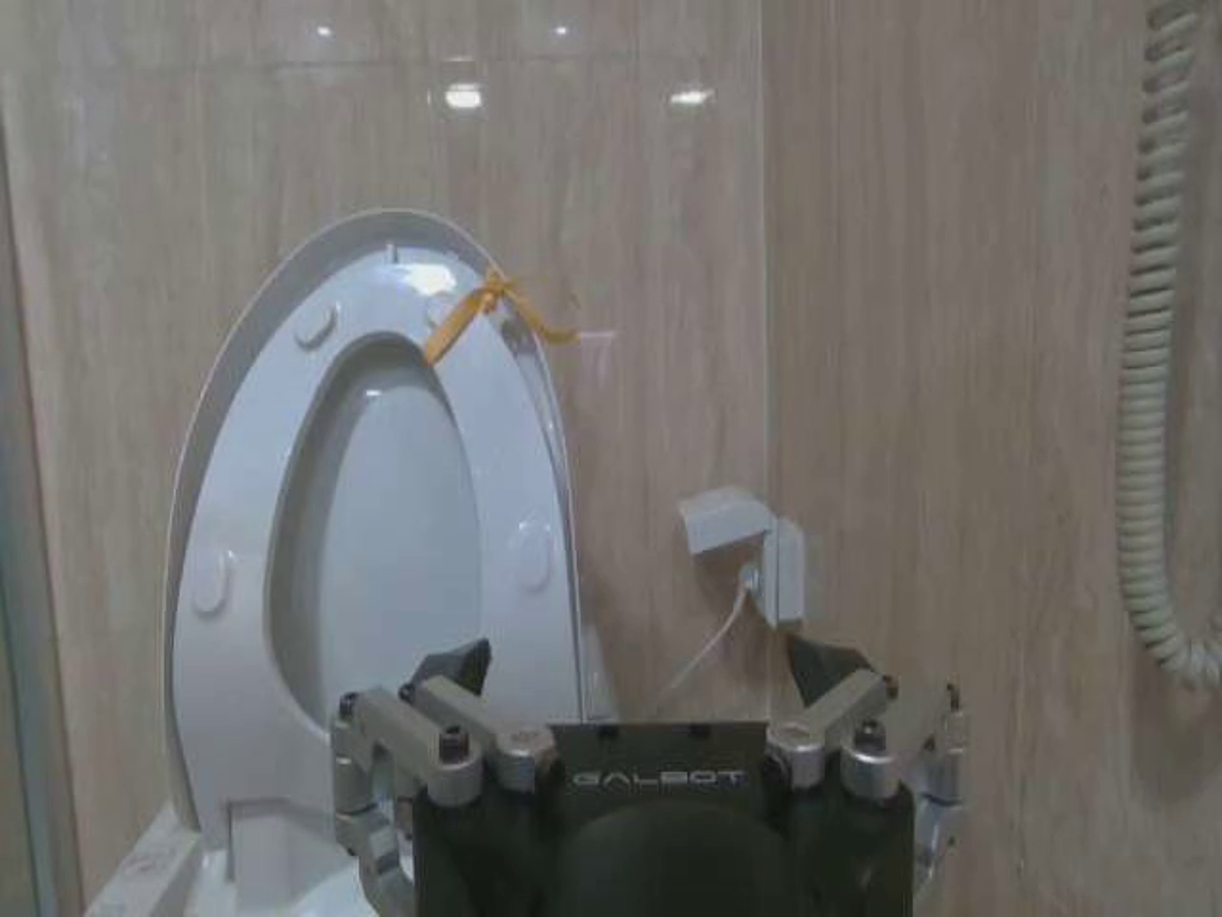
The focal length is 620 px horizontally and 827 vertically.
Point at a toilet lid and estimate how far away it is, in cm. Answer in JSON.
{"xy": [371, 495], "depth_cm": 63.3}
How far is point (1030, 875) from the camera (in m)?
0.42
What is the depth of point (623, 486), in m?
0.94
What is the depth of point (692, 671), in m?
0.96
